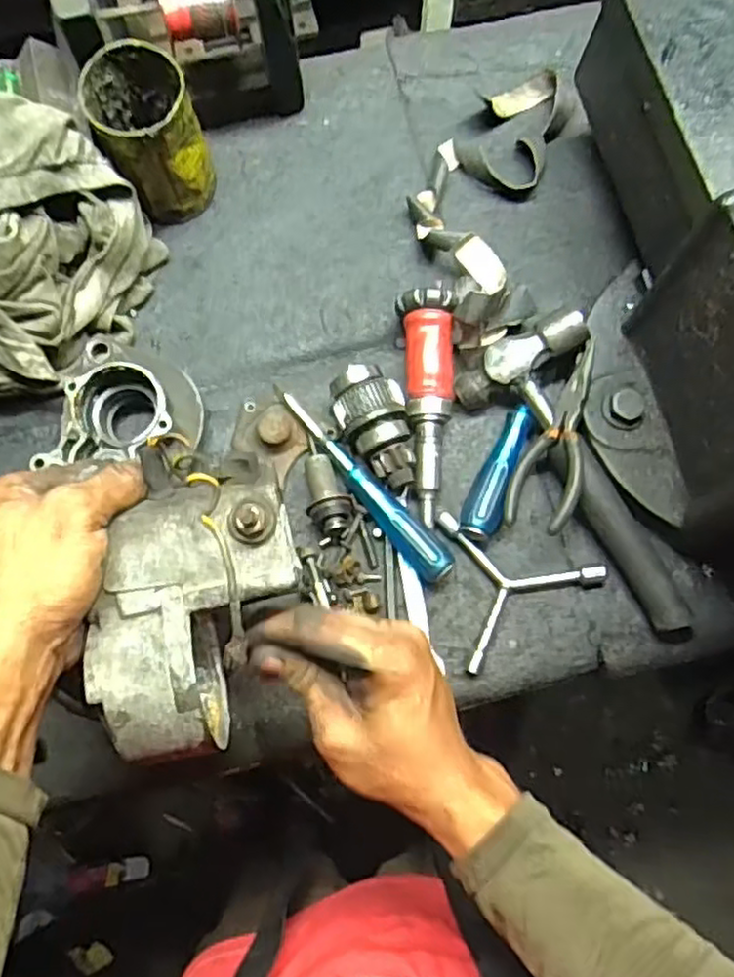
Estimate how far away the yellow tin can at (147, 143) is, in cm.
53.7
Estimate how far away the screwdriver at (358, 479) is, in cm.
51.7
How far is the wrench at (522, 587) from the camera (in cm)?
50.6
